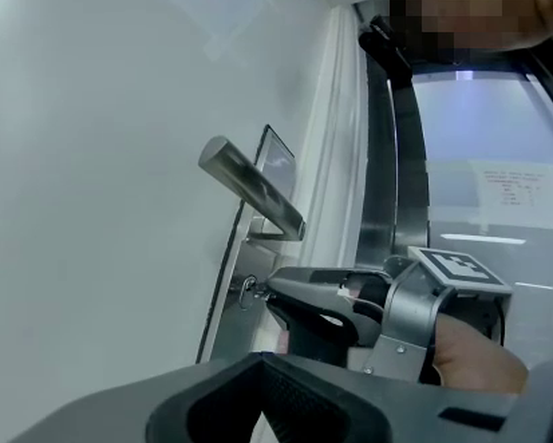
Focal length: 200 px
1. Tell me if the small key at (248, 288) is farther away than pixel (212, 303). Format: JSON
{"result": true}
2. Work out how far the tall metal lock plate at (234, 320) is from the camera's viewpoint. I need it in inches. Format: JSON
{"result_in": 7.5}
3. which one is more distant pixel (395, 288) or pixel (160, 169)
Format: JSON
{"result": "pixel (160, 169)"}
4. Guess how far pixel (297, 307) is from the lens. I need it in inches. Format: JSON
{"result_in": 6.4}
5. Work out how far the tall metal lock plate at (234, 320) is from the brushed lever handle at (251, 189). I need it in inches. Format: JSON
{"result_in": 5.4}
